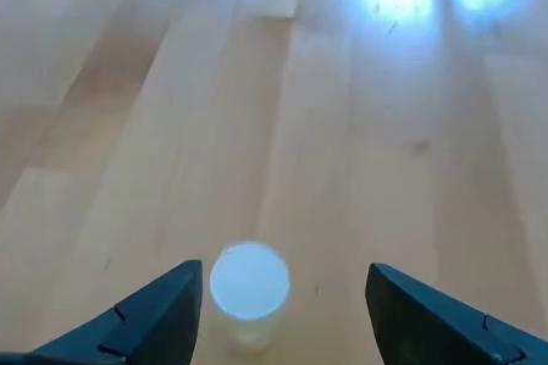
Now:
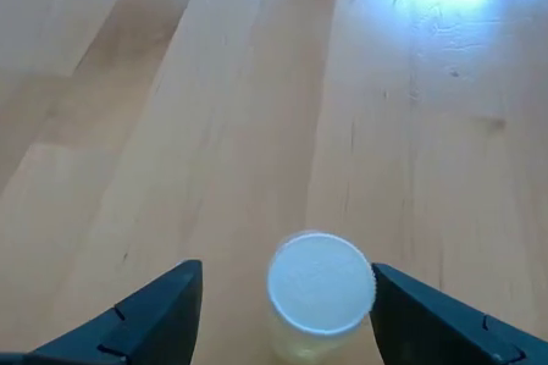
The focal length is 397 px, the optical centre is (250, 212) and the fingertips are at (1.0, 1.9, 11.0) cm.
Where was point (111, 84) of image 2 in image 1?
[94, 115]
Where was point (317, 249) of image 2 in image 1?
[243, 256]
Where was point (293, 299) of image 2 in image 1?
[230, 296]
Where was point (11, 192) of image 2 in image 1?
[8, 212]
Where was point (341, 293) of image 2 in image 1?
[259, 290]
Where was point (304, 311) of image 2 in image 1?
[239, 305]
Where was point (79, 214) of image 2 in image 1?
[67, 231]
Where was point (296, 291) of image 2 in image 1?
[231, 289]
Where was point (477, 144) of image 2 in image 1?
[403, 165]
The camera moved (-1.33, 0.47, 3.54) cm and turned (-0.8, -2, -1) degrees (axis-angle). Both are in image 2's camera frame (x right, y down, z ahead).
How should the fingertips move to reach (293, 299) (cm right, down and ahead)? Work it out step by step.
In image 1: (230, 296)
Lens distortion: small
With the camera's turn undone = (230, 296) rotated by (0.8, 2, 1) degrees = (243, 290)
Parallax in x = 243 - 293 = -50 px
Pixels from centre = 243 - 250 = -7 px
Depth = (focal length * move right - pixels from centre * move ahead) / parallax = (397 * (-1.33) - (-7) * 3.54) / (-50) = (-528.01 - (-24.78)) / (-50) = -503.23 / (-50) = 10.1 cm
Right of the camera = (x - centre x) * depth / focal length = (293 - 250) * 10.1 / 397 = 1.1 cm
Down from the camera = (y - centre y) * depth / focal length = (299 - 212) * 10.1 / 397 = 2.2 cm
Offset = (right, down, depth) - fingertips = (1.1, 2.2, 10.1) - (1.0, 1.9, 11.0) = (0.1, 0.3, -0.9) cm
Is that point where the fingertips would close? yes
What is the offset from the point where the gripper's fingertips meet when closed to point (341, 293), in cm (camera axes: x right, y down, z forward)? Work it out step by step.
In image 1: (259, 290)
Lens distortion: small
With the camera's turn undone = (259, 290) rotated by (0.8, 2, 1) degrees = (272, 285)
Parallax in x = 272 - 341 = -69 px
Pixels from centre = 272 - 250 = 22 px
Depth = (focal length * move right - pixels from centre * move ahead) / parallax = (397 * (-1.33) - 22 * 3.54) / (-69) = (-528.01 - 77.88) / (-69) = -605.89 / (-69) = 8.8 cm
Right of the camera = (x - centre x) * depth / focal length = (341 - 250) * 8.8 / 397 = 2.0 cm
Down from the camera = (y - centre y) * depth / focal length = (293 - 212) * 8.8 / 397 = 1.8 cm
Offset = (right, down, depth) - fingertips = (2.0, 1.8, 8.8) - (1.0, 1.9, 11.0) = (1.0, -0.1, -2.2) cm
Is that point where the fingertips would close? yes
